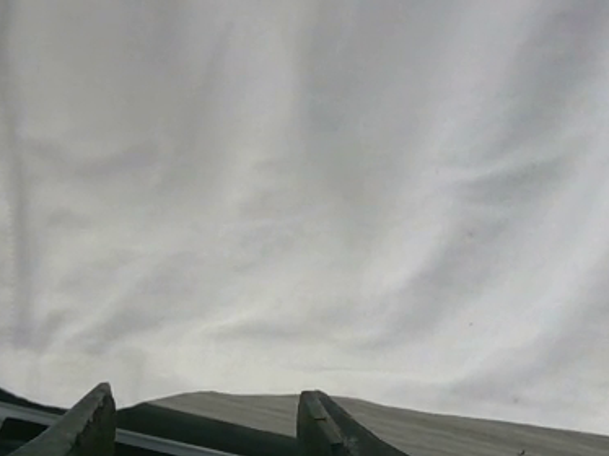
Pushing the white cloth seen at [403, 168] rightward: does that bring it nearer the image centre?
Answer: no
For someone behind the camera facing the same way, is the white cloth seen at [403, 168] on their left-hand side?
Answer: no
